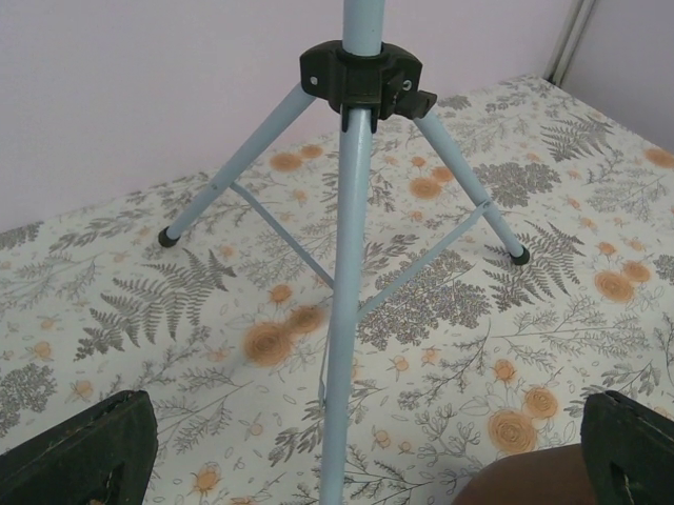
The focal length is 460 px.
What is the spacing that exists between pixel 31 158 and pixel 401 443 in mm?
441

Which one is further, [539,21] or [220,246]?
[539,21]

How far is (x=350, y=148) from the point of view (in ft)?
0.723

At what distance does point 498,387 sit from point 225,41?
43.4 cm

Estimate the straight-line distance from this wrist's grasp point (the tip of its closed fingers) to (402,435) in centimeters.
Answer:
29.1

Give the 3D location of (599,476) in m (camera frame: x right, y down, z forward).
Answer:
(0.051, 0.043, 0.085)

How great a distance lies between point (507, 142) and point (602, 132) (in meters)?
0.165

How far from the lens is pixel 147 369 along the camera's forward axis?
39.5cm

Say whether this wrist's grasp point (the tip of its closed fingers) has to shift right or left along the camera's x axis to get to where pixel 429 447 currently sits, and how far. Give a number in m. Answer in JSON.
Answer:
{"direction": "right", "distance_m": 0.066}

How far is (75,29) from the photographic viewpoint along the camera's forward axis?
40.7 centimetres

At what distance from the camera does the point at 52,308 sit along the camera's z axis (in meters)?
0.434

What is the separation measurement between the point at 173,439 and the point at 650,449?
35.4 cm

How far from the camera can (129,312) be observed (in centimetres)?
43.2

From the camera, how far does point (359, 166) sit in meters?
0.222

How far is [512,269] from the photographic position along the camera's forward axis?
479mm

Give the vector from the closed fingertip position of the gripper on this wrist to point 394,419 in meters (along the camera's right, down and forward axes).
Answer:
(0.040, 0.102, 0.274)

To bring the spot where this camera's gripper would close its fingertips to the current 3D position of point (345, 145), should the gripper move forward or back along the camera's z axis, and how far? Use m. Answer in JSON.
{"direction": "forward", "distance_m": 0.126}

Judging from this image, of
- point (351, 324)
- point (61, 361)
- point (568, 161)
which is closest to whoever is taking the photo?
point (351, 324)

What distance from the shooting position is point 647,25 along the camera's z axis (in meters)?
0.651

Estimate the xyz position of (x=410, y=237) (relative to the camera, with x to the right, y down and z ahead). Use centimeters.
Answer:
(8.3, -1.7, 50.7)

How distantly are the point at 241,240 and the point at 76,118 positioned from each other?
7.80 inches

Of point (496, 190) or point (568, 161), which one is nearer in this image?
point (496, 190)

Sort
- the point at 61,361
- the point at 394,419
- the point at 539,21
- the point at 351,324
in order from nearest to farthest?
the point at 351,324, the point at 394,419, the point at 61,361, the point at 539,21

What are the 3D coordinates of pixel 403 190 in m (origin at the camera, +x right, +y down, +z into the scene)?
(0.083, -0.076, 0.561)

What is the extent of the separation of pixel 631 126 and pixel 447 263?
492 millimetres

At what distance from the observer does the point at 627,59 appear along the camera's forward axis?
0.692m

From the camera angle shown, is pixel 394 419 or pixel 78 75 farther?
pixel 78 75
